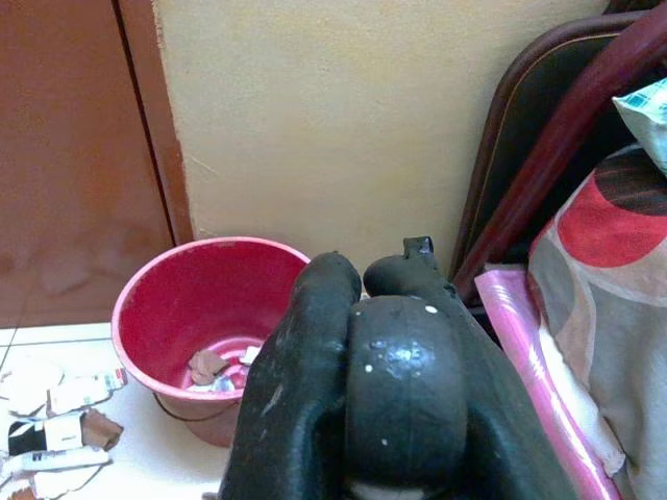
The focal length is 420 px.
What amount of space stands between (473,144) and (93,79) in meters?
0.515

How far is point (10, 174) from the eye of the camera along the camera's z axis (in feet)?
1.915

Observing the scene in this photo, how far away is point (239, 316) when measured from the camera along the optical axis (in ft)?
2.630

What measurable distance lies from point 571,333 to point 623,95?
0.270 meters

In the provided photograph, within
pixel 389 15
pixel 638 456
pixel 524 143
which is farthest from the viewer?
pixel 524 143

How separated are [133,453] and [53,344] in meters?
0.288

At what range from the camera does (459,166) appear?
66.3 centimetres

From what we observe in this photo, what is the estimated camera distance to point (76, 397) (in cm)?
74.6

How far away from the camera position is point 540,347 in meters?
0.545

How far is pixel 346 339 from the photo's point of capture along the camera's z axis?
6.4cm

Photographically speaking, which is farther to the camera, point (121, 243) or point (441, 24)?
point (121, 243)

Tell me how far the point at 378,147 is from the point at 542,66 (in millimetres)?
227

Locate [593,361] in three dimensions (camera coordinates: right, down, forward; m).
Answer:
(0.284, 0.134, 0.474)

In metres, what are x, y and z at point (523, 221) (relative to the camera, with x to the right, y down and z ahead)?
(0.253, -0.028, 0.582)

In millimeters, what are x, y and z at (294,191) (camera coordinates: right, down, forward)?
(-68, -80, 665)

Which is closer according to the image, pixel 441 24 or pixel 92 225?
pixel 441 24

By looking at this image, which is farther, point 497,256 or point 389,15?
point 497,256

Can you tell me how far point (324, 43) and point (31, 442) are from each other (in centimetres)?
76.0

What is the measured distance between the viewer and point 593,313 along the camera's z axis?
18.73 inches

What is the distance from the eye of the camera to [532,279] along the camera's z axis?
1.928ft

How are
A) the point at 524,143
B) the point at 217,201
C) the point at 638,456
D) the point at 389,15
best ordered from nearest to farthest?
the point at 638,456
the point at 389,15
the point at 524,143
the point at 217,201

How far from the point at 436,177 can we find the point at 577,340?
0.308 meters

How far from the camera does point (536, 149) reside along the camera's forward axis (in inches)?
20.65
